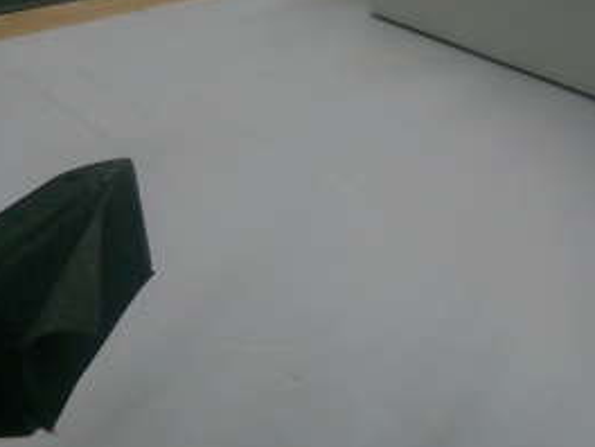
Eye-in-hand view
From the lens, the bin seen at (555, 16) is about 39.4 cm away.
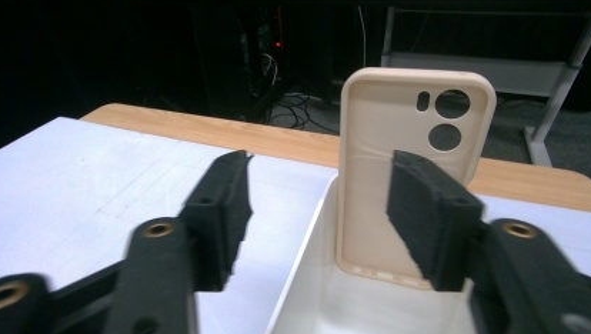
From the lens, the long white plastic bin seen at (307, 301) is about 20.4 cm away.
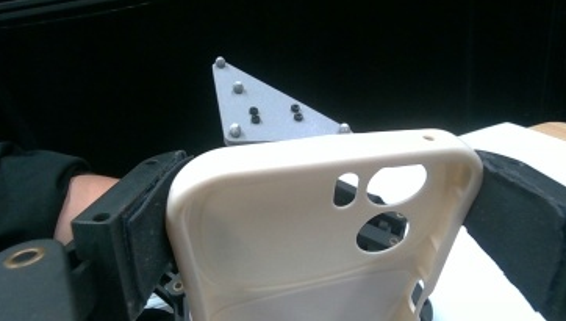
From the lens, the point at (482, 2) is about 121.1 cm away.
